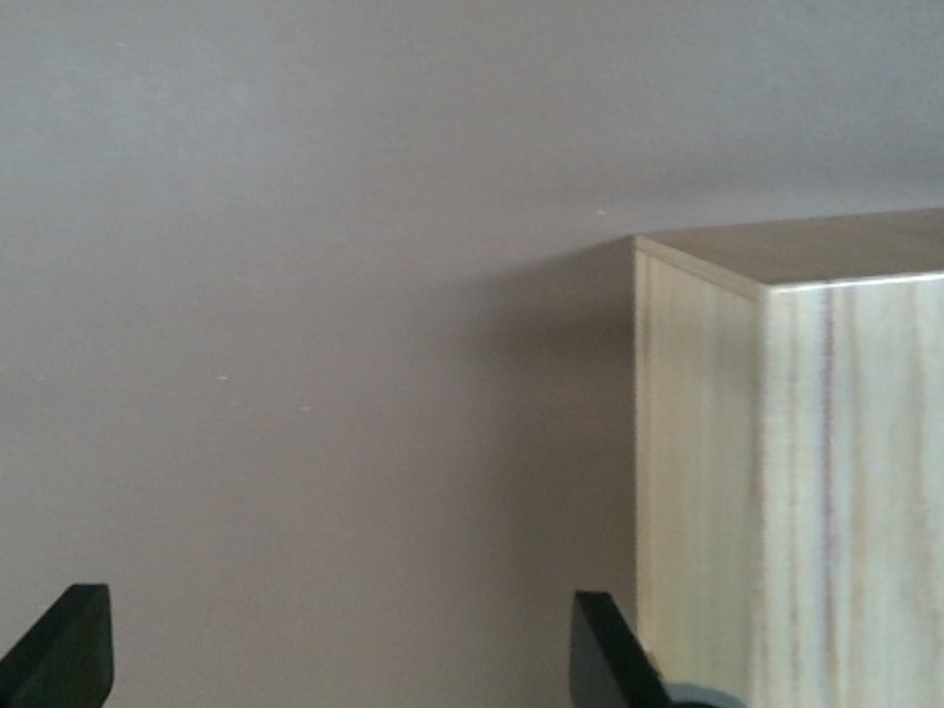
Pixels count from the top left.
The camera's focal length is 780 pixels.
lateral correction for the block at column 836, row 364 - right
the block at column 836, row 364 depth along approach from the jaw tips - 21cm
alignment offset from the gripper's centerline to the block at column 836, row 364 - 22cm right; 3cm up
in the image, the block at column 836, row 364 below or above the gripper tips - above
